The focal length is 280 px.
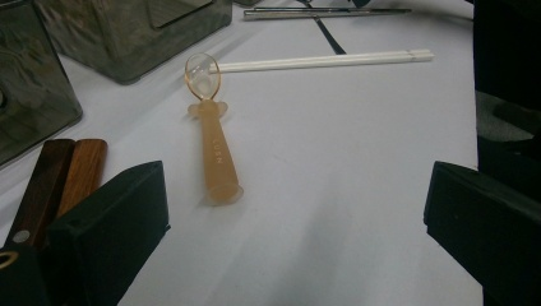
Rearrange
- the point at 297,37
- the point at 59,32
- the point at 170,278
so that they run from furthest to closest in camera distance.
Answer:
the point at 297,37
the point at 59,32
the point at 170,278

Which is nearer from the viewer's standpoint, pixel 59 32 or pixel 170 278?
pixel 170 278

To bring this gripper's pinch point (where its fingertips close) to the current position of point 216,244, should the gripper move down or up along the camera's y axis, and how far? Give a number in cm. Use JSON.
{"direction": "down", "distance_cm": 4.0}

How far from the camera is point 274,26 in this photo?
1.022 feet

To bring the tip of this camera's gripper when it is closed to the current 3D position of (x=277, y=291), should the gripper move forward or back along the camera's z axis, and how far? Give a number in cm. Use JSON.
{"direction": "forward", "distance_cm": 2.0}

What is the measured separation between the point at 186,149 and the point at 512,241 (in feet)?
0.538

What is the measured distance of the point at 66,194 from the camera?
140 millimetres

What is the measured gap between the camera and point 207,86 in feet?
0.745

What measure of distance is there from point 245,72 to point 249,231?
0.150m

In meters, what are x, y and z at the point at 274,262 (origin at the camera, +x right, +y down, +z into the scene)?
(0.002, 0.056, 0.143)

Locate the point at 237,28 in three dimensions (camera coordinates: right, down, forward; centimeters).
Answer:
(-3.5, -13.3, 29.6)

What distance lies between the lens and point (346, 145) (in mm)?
204

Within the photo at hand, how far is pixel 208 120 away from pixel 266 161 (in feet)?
0.155

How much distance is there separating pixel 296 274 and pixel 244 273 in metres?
0.026

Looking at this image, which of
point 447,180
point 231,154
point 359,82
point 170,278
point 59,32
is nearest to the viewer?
point 447,180

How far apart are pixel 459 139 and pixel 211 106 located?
202mm

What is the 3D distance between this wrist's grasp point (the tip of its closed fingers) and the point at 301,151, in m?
0.083

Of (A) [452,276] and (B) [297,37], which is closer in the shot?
(A) [452,276]

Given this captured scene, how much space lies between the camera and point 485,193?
6.8 cm

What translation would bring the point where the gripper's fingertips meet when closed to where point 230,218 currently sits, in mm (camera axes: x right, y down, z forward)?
(-32, 29, 42)

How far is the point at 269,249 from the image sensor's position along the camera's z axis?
0.147 metres

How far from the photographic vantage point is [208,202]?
16.0cm

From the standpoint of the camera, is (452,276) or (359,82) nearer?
(452,276)

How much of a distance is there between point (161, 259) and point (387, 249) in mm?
121

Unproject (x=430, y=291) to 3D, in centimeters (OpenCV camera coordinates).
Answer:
(8.3, 7.2, 14.3)

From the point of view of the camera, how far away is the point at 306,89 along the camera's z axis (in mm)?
242

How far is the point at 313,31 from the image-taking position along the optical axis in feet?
1.037
